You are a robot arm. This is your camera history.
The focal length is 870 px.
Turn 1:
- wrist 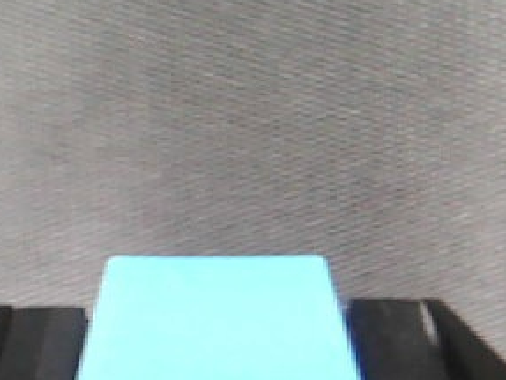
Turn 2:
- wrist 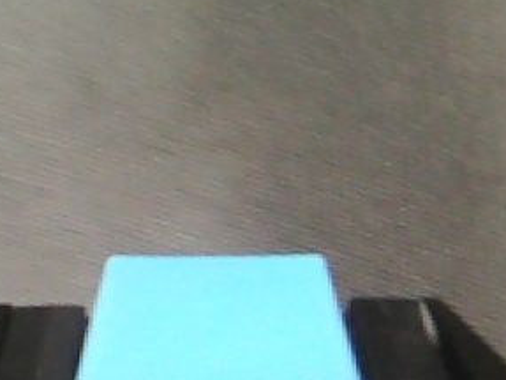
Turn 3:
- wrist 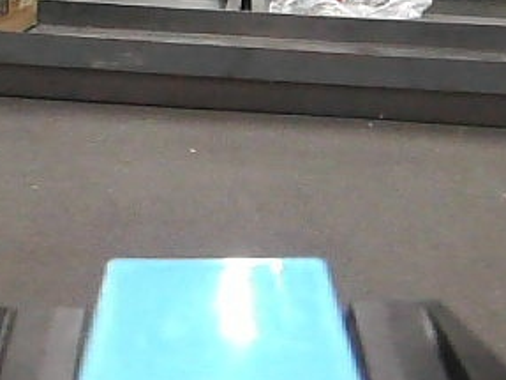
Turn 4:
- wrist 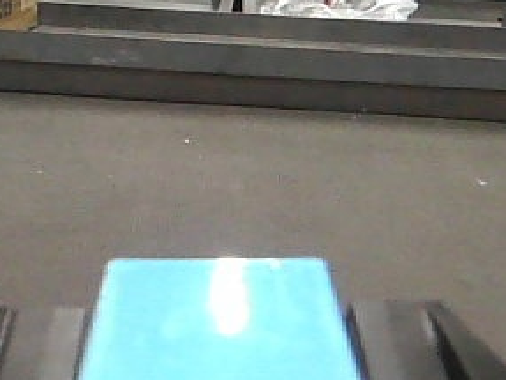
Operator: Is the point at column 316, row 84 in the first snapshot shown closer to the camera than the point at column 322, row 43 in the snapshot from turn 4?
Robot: yes
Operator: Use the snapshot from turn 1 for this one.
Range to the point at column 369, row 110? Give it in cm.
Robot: 19.1 cm
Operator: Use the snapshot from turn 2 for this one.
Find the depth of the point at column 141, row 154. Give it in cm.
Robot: 19.7 cm
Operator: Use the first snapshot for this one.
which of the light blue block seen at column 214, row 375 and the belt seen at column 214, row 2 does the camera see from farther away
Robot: the belt
